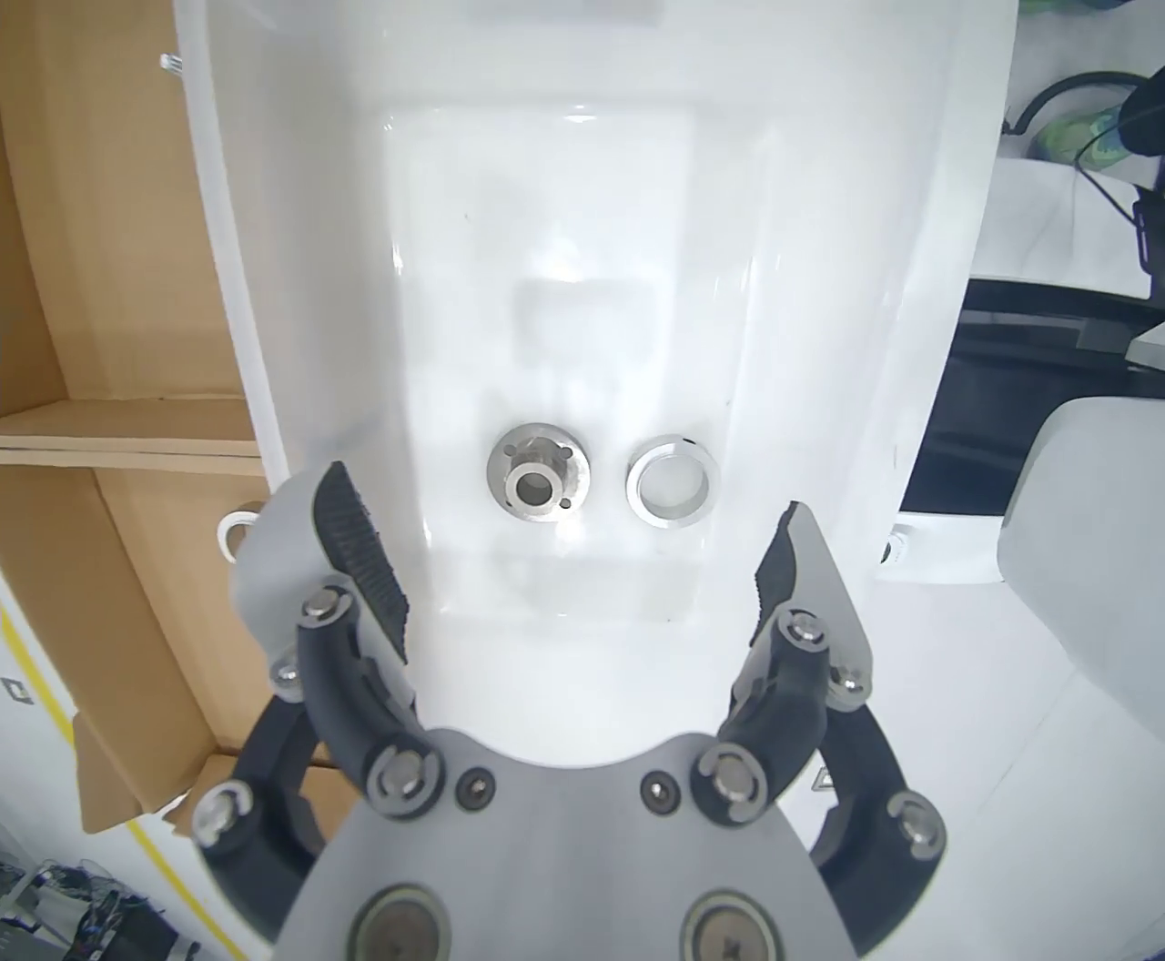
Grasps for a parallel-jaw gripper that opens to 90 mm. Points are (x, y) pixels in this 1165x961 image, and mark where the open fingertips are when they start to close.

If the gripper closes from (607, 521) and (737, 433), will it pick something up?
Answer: Yes

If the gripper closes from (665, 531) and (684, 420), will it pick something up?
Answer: Yes

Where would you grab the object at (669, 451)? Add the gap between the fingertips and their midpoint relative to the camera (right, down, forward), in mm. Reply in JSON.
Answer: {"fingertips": [[610, 503], [732, 453]], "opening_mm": 70, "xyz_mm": [56, -4, 236]}

